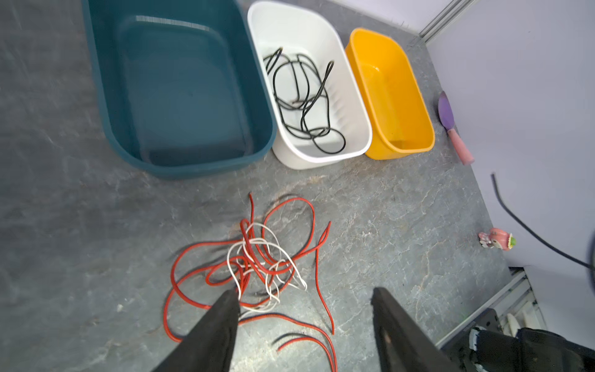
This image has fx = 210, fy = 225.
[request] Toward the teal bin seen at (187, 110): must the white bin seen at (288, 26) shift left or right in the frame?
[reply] Left
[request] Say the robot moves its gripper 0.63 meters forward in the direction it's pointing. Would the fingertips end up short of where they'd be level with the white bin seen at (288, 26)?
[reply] No
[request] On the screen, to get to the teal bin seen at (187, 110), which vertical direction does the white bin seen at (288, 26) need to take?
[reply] Down
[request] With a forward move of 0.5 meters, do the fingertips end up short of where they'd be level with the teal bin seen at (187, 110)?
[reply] No
